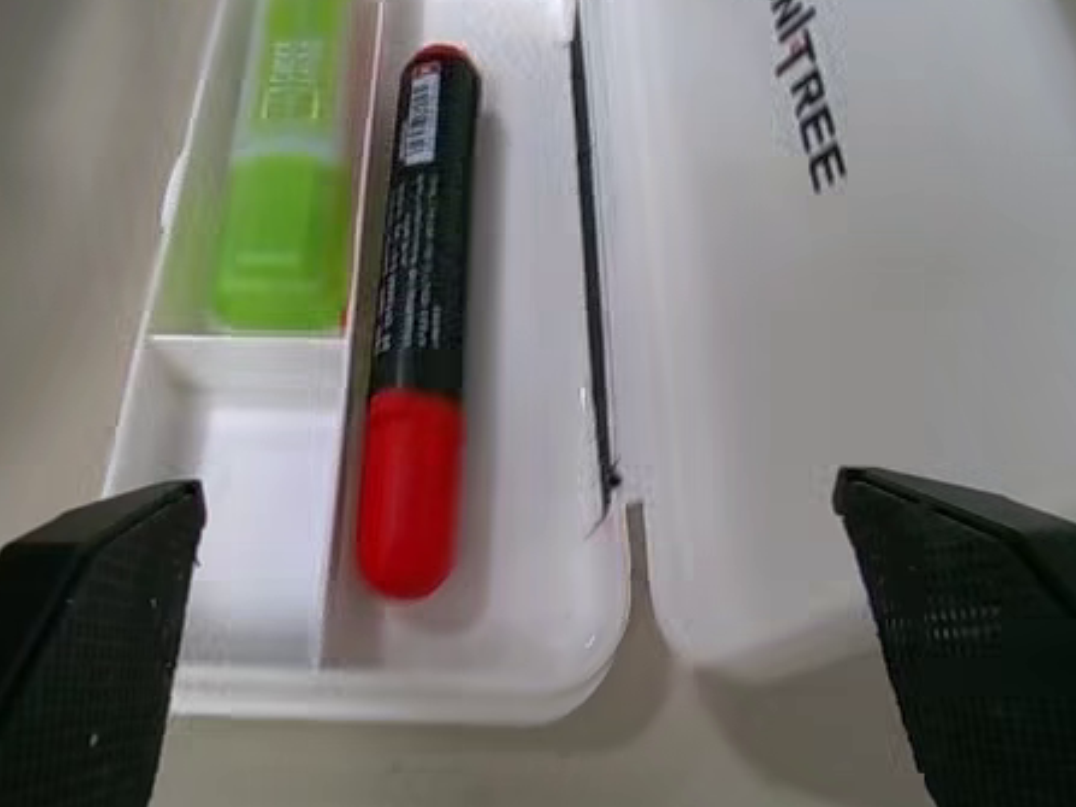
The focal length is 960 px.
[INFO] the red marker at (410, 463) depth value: 6 in
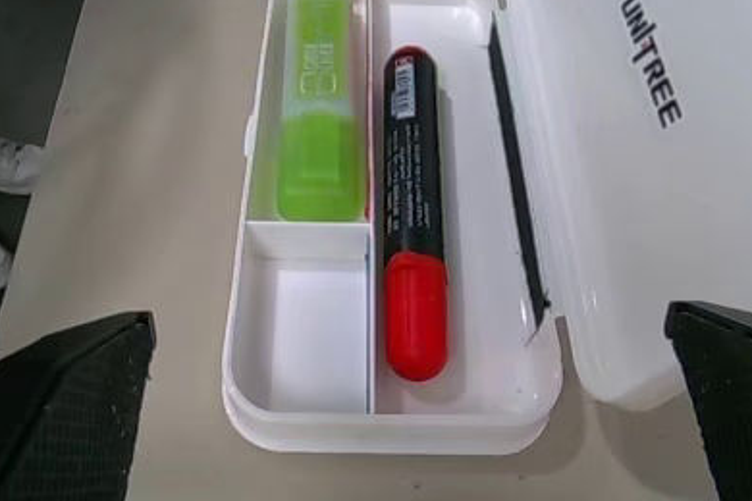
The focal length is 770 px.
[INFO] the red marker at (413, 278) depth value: 8 in
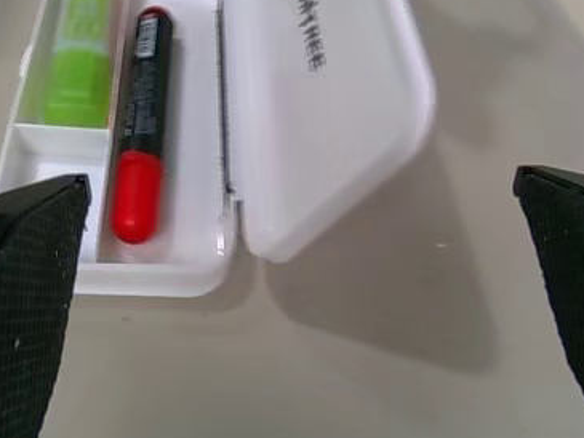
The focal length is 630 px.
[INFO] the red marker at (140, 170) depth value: 9 in
